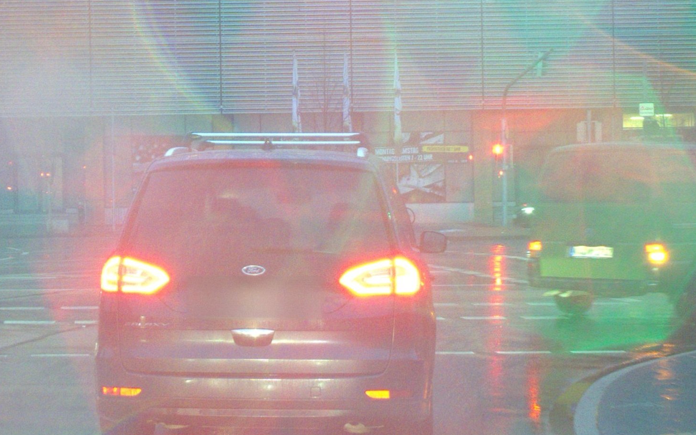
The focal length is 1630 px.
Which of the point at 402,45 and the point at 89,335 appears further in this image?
the point at 402,45

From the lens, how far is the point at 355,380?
796 centimetres

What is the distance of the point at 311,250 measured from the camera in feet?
26.4

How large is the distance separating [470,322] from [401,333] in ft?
1.14

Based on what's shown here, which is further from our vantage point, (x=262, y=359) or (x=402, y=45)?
(x=402, y=45)

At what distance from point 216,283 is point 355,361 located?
78 cm

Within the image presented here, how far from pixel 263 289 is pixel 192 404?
66 centimetres

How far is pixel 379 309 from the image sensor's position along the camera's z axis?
806 cm

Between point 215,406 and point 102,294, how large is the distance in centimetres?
79

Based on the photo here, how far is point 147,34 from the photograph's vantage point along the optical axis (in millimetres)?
66684

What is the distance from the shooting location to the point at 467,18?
218ft

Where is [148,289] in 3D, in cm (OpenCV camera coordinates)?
(-99, 35, 806)

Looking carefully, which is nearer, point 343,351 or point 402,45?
point 343,351

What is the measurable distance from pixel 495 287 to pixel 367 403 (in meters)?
0.84

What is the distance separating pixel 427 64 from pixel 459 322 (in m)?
59.0

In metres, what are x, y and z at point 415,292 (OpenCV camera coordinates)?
(0.34, 0.37, 8.08)

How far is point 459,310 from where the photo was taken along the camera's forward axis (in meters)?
7.98

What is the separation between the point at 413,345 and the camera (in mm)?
7978

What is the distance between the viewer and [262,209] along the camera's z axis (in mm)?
8025

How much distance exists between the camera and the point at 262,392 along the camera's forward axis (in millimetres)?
7924

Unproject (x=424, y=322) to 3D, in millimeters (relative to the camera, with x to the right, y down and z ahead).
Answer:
(376, 514, 8034)
